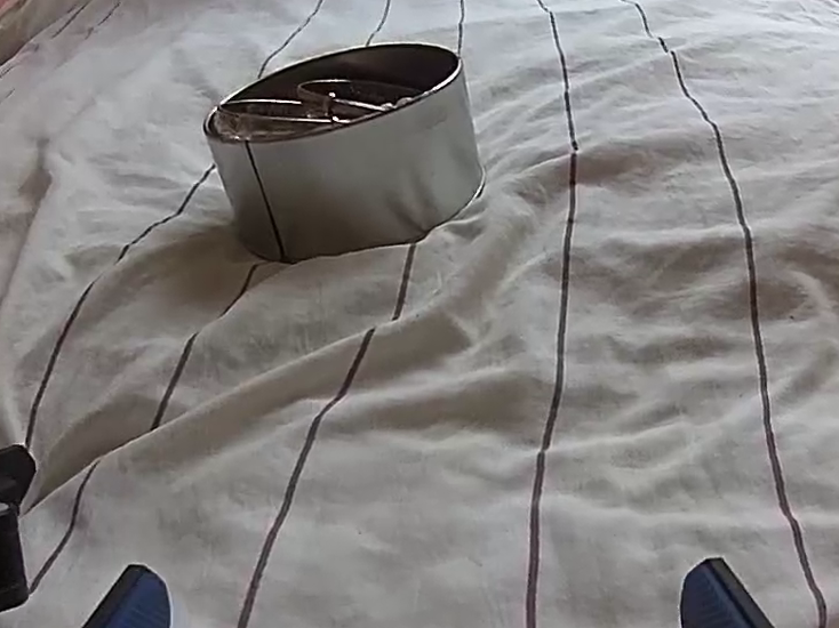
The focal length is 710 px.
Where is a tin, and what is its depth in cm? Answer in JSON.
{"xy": [348, 147], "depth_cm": 21.0}
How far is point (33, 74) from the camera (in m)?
0.474
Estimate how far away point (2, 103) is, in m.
0.419
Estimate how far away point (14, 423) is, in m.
0.179
